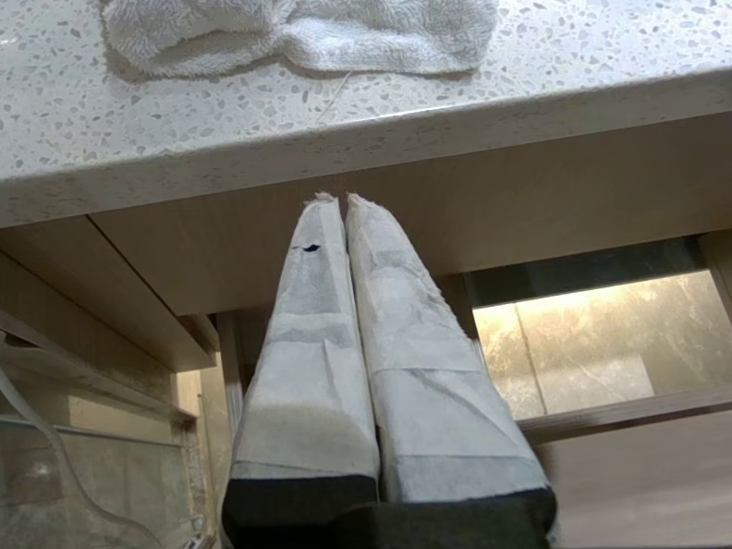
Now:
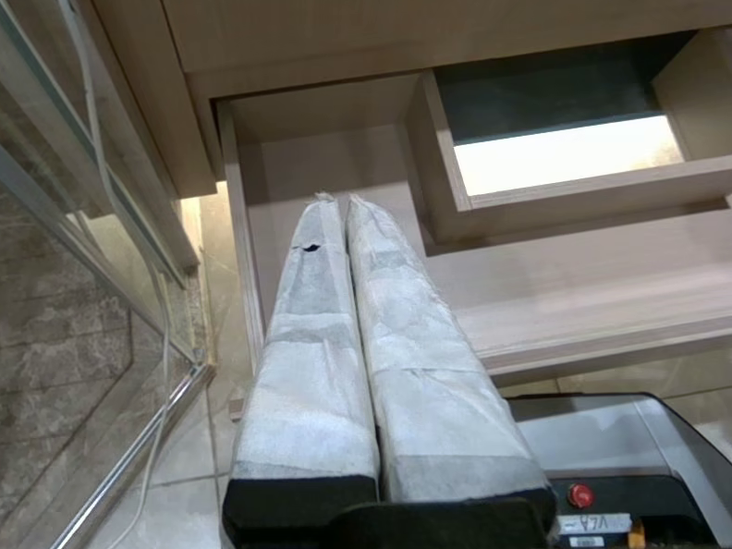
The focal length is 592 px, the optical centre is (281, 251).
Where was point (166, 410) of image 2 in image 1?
out of view
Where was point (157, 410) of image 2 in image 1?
out of view
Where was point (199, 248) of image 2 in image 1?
[196, 404]
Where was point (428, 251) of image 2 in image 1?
hidden
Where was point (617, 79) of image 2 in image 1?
hidden
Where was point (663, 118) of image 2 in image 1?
[712, 282]
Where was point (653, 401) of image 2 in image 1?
out of view
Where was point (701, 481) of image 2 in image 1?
out of view
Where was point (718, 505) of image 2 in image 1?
out of view
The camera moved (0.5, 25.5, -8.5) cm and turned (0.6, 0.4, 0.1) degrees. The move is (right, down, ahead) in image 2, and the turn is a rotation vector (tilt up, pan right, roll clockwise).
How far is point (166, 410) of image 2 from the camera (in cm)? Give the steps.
Match in image 1: out of view, so can't triangulate
Depth by eye ≈ 96.3 cm
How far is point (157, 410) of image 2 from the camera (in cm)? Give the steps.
Match in image 1: out of view, so can't triangulate
Depth by eye ≈ 97.2 cm
